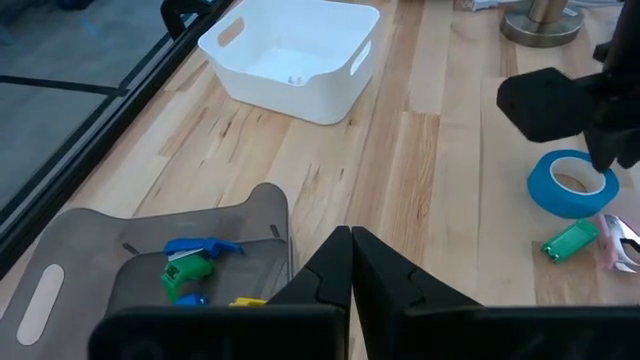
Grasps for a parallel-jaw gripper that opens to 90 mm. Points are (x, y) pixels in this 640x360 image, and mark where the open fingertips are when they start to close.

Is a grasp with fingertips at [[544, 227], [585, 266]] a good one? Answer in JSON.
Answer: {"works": true}

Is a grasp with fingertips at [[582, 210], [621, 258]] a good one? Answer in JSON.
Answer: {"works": false, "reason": "misses"}

